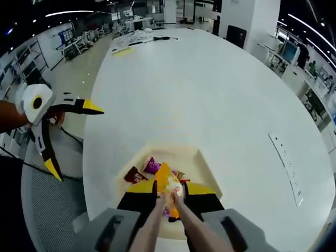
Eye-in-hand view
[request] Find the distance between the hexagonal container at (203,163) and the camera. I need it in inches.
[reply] approximately 9.3 inches
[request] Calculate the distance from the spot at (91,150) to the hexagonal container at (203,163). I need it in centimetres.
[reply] approximately 29.9 centimetres
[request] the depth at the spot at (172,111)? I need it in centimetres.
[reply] approximately 35.5 centimetres
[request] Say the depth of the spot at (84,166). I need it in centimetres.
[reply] approximately 26.1 centimetres
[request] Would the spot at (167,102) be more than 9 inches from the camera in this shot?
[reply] yes
